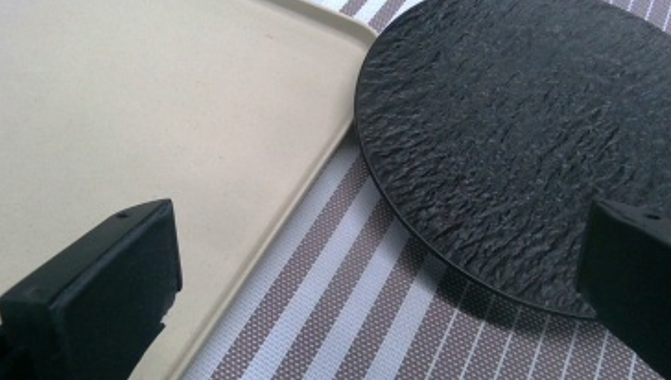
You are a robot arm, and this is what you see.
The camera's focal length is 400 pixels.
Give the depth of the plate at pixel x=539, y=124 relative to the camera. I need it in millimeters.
223mm
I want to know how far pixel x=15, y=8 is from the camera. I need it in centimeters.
26.7cm
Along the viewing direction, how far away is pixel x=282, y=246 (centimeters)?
19.8cm
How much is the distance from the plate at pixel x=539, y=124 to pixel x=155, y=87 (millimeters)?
224mm
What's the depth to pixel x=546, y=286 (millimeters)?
172mm
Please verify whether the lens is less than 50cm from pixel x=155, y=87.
yes
